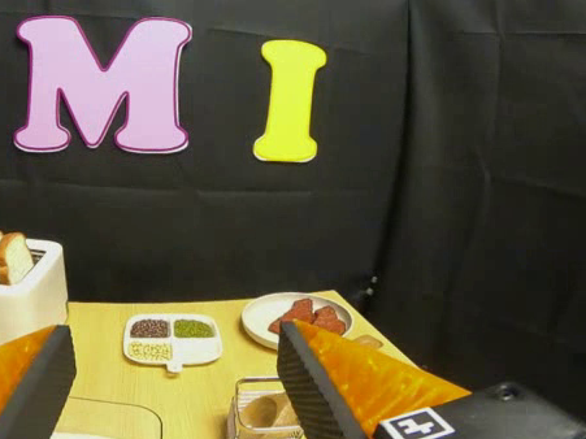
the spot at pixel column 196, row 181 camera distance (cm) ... 88
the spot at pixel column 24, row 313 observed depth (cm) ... 48
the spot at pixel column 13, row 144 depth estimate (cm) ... 67
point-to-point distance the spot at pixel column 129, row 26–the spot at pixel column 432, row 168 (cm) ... 87
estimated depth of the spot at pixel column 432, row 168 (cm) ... 112
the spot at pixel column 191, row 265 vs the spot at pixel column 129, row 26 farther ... spot at pixel column 191, row 265
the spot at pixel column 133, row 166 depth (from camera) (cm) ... 80
